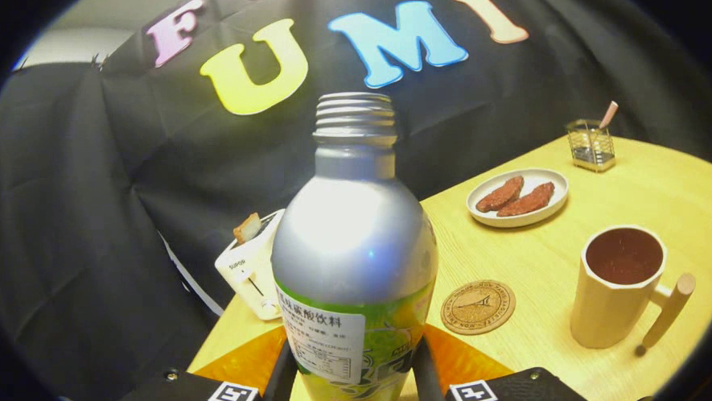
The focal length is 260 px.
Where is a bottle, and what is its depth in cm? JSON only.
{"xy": [353, 259], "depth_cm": 7.5}
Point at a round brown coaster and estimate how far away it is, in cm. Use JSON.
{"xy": [479, 305], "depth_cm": 26.5}
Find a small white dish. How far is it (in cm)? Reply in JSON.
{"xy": [536, 175], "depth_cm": 46.8}
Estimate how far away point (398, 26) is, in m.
0.51
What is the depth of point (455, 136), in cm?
62.6
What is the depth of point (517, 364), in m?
0.17
